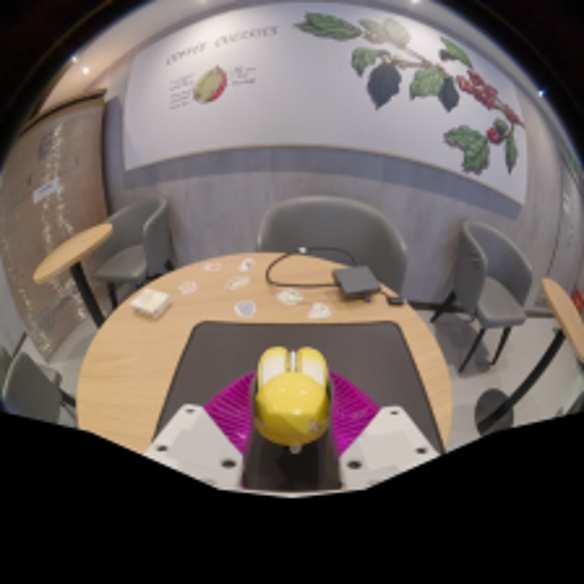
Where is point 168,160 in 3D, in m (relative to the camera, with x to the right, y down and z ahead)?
(-0.840, -0.885, 1.180)

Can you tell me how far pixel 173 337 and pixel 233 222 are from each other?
4.120ft

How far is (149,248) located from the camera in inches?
45.27

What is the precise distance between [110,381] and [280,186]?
1271 millimetres

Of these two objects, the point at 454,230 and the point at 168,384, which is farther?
the point at 454,230

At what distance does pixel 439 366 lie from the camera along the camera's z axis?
0.253 m

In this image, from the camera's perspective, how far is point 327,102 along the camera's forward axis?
87.1cm

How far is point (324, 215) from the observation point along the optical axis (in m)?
1.071

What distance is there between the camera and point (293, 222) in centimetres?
104.7

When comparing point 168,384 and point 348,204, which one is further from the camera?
point 348,204

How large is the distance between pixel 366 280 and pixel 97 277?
5.433 feet

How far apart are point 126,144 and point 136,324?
1725 millimetres

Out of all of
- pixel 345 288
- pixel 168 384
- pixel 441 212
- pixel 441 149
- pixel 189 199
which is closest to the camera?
pixel 168 384

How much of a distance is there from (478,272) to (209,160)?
1643 mm

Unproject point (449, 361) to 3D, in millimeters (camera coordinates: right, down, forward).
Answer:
(1016, 451, 1161)

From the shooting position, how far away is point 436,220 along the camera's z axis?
1173mm

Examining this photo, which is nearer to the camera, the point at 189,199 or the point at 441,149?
the point at 441,149

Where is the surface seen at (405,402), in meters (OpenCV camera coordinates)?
(0.128, 0.126, 0.213)

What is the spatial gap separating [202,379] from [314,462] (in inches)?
6.22

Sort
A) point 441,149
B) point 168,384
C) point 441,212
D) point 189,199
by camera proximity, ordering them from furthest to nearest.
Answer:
point 189,199 > point 441,212 > point 441,149 > point 168,384

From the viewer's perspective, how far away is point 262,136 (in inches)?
41.19

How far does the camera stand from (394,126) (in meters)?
0.877

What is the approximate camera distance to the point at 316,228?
108.7 centimetres
